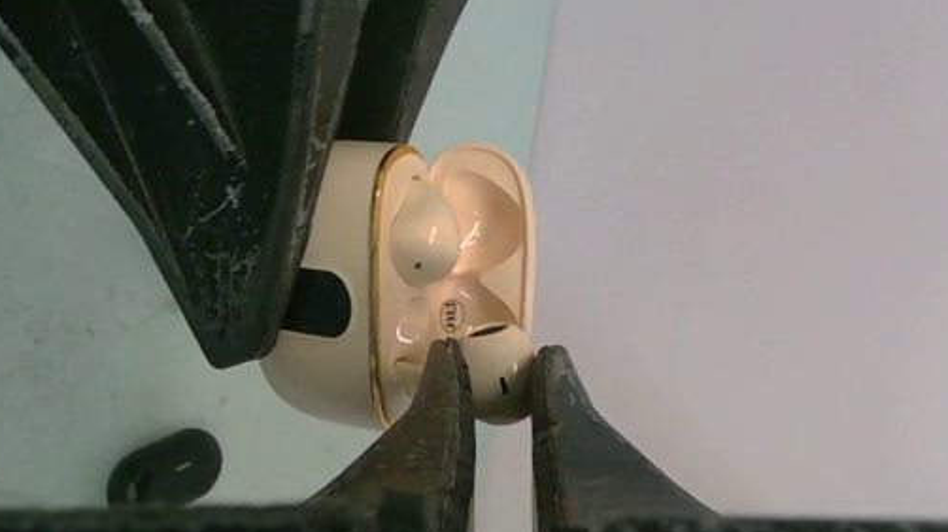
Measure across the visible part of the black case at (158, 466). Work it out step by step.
Real size ≈ 5.3 cm
Edges: (116, 466), (220, 466)
Size in pixels = 220 − 116 = 104 px
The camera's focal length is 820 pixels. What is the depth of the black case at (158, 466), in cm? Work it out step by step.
Depth = focal length × real size / size in pixels = 820 × 5.3 / 104 = 41.8 cm
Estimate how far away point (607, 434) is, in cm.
9.9
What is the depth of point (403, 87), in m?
0.153
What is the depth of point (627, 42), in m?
0.857
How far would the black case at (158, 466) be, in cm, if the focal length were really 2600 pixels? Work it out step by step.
Depth = focal length × real size / size in pixels = 2600 × 5.3 / 104 = 132.5 cm
